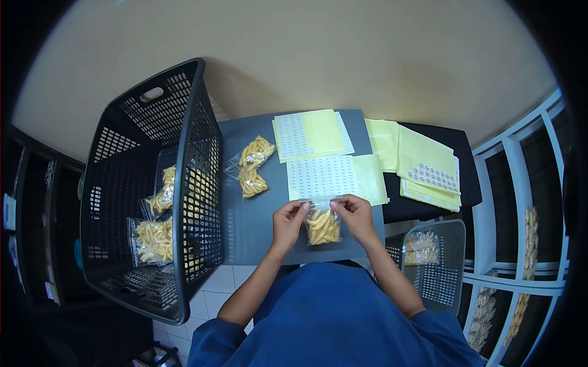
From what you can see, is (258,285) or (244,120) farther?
(244,120)

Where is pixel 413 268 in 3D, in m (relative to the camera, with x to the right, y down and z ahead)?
(0.731, 0.438, 0.874)

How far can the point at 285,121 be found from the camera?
597 mm

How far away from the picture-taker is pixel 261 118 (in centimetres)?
61.8

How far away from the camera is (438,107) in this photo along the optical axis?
618 mm

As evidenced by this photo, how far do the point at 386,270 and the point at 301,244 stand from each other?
25.7cm

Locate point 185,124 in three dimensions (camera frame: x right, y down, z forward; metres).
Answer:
(-0.179, -0.120, 0.271)

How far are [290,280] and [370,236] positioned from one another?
0.217m

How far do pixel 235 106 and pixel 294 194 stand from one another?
0.345 meters

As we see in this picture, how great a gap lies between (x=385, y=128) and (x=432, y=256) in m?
0.741

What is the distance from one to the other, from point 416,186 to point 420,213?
0.351 ft

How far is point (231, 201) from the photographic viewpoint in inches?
22.14

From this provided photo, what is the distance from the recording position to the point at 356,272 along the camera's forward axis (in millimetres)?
407

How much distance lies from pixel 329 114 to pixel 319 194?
0.278 metres

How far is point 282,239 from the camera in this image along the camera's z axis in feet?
1.287

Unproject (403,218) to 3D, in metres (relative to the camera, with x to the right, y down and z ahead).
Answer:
(0.418, 0.088, 0.603)

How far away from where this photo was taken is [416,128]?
25.22 inches

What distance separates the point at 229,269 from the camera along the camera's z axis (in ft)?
4.265

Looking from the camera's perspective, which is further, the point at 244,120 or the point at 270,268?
the point at 244,120

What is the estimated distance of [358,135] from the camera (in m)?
0.569

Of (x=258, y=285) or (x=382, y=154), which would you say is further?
(x=382, y=154)
